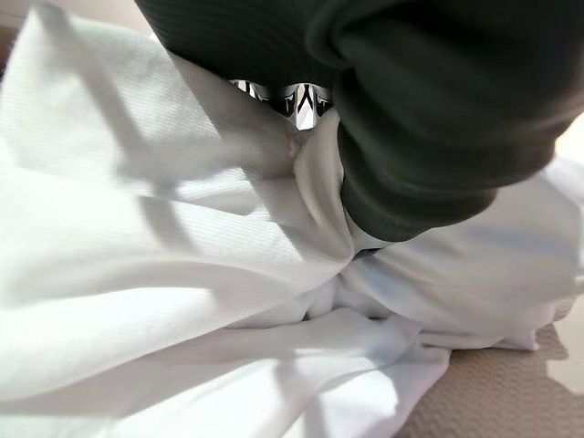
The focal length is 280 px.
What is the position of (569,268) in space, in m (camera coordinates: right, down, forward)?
(0.105, 0.011, 0.114)

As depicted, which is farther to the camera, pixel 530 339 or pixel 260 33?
pixel 530 339

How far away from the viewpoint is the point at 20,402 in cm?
9.7

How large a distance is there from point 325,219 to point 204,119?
41mm

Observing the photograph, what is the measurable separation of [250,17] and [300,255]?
56mm

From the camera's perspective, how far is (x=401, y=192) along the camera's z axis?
0.236 ft

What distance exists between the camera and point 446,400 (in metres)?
0.132

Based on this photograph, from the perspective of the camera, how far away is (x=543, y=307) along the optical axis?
0.434 feet

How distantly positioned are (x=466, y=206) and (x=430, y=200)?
1.0 cm

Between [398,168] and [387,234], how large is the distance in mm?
21

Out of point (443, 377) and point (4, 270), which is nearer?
point (4, 270)

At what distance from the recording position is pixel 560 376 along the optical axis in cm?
13.4

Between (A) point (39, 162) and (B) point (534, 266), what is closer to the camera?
(A) point (39, 162)

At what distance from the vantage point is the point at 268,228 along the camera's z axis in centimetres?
7.4

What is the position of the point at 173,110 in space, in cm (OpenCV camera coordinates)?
(-3.2, -3.2, 7.2)

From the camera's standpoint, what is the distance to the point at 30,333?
0.079 meters

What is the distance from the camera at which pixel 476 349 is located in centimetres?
15.2

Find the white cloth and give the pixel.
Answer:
(182,274)
